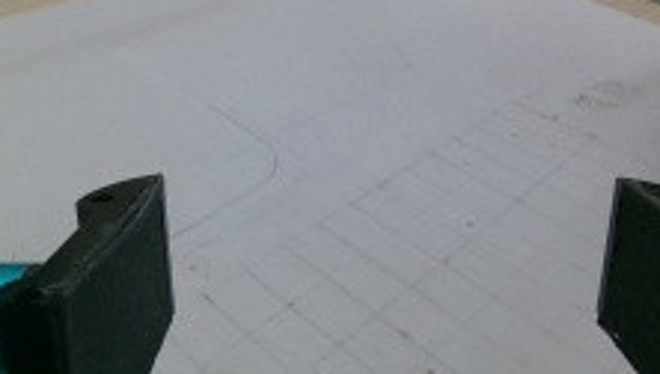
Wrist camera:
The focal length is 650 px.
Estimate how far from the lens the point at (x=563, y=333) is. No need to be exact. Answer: 23 centimeters.
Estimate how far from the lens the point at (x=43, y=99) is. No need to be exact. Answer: 32 centimeters.
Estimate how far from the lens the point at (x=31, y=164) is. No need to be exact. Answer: 28 centimeters.
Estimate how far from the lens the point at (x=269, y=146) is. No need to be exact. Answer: 31 centimeters.
